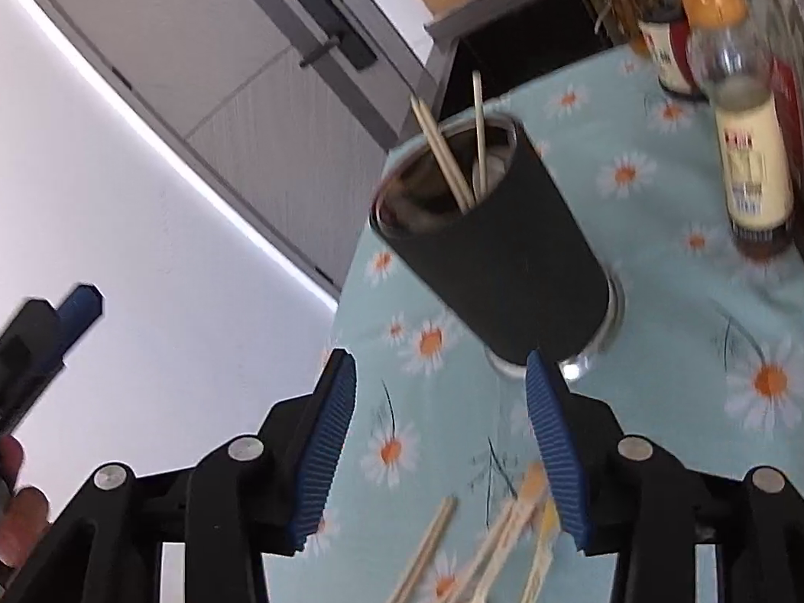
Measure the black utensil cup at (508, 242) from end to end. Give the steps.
True span: about 19.2 cm
Edge pixels: (414, 144), (602, 340)
Span in pixels = sqrt((602 - 414)^2 + (340 - 144)^2) = 272 px
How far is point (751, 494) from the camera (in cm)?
5.9
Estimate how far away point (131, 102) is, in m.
1.32
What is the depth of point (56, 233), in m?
1.07
